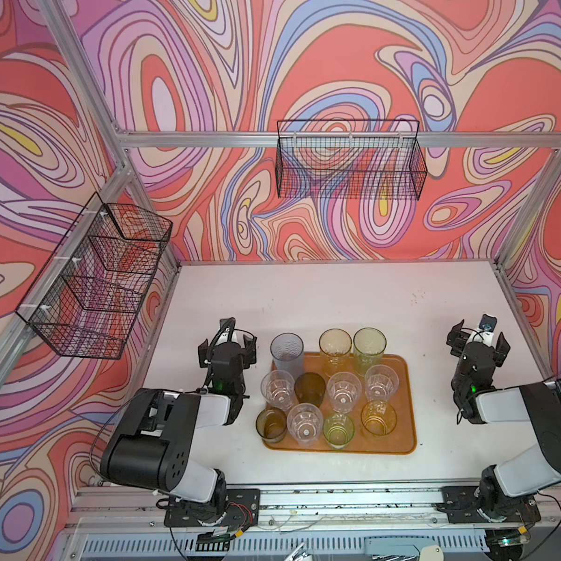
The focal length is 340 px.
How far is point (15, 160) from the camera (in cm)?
62.4
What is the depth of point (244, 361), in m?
0.87
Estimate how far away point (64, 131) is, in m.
0.75
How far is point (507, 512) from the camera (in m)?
0.70
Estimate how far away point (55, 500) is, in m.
0.71
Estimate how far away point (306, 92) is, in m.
0.85
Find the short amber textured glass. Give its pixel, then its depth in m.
(271, 423), 0.855 m
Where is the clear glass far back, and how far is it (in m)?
(381, 382), 0.916 m
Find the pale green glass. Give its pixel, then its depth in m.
(339, 430), 0.855 m
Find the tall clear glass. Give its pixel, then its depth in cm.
(344, 391), 91.4 cm
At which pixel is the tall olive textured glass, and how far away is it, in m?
(310, 387), 0.853 m
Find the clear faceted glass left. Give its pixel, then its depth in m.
(277, 389), 0.913 m
